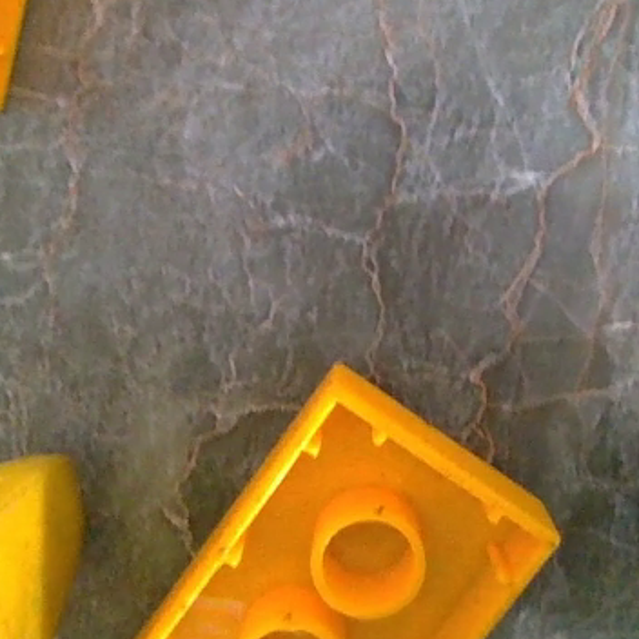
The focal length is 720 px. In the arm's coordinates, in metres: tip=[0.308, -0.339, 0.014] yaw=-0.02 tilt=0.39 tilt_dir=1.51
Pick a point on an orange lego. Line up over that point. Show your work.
Orange lego: at (373, 541)
Going straight down, the gripper lands at: (366, 489)
Offset right in the image: about 0.000 m
Offset up in the image: about -0.003 m
Image right, in the arm's axes = (cos(yaw), sin(yaw)) = (cos(-0.02), sin(-0.02)) = (1.000, -0.020)
Image up, in the arm's axes = (-sin(yaw), cos(yaw)) = (0.020, 1.000)
Move = offset right * image right + offset up * image up = 0.000 * (1.000, -0.020) + (-0.003) * (0.020, 1.000) = (0.000, -0.003) m
New position = tip + move = (0.308, -0.339) + (0.000, -0.003) = (0.308, -0.342) m
Distance to move = sqrt(0.000^2 + (-0.003)^2) = 0.003 m
Lined up already (within 0.02 m)? 0.003 < 0.02, so yes
